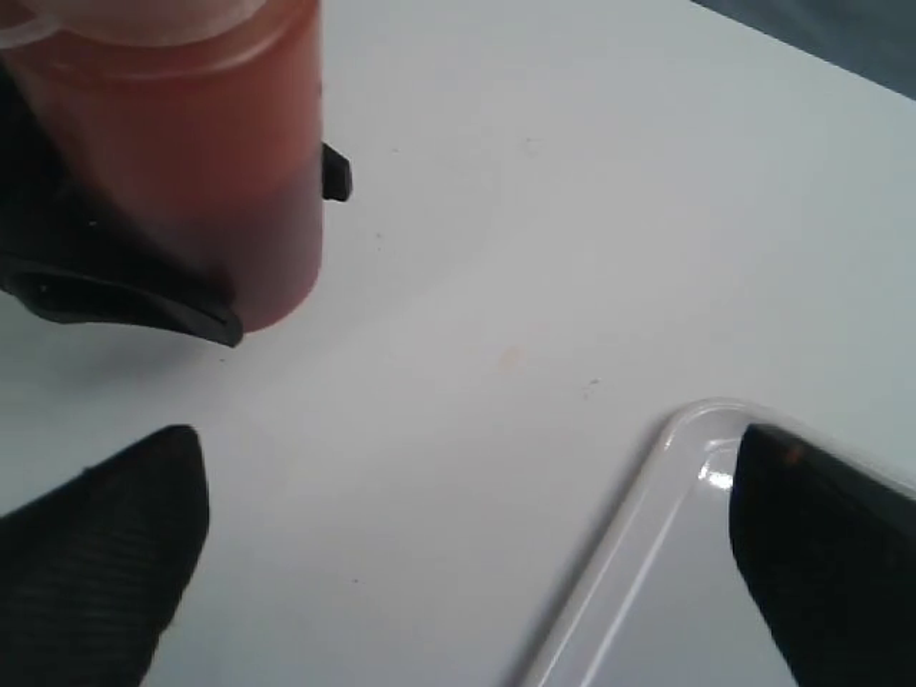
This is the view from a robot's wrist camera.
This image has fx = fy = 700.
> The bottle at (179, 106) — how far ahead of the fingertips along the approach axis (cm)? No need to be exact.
4
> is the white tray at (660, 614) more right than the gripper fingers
Yes.
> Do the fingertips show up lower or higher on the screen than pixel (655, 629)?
Higher.
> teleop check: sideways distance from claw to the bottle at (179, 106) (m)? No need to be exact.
left: 0.05
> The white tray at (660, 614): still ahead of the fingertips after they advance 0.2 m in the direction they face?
No.
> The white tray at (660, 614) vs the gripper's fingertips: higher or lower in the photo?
Lower.
